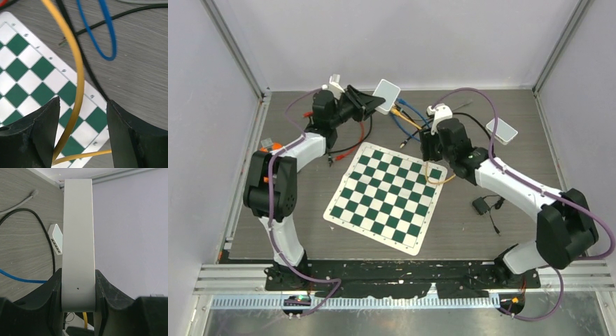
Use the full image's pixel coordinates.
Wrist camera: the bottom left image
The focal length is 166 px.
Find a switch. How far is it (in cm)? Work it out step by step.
Location: (78, 228)
Edge pixels: (78, 179), (78, 311)
Size in the image = 311 - 179 = 132 px
Physical size ≈ 10.1 cm
Distance from the camera = focal length * physical size / size in the image = 166 * 10.1 / 132 = 12.7 cm
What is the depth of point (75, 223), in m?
0.122
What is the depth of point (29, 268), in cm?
45.0
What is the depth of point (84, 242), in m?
0.117
